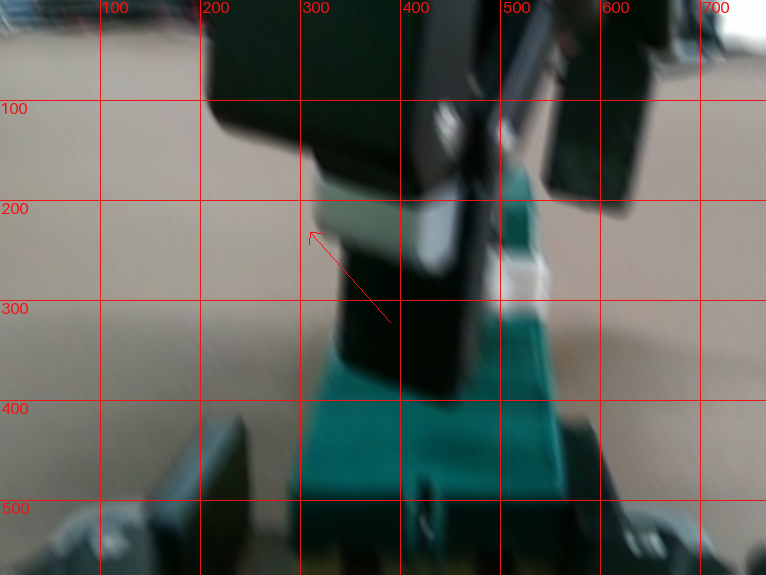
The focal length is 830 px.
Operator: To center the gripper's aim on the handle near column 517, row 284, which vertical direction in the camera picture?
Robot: Up
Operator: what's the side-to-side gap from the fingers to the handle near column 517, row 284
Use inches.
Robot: Right: 0.8 inches
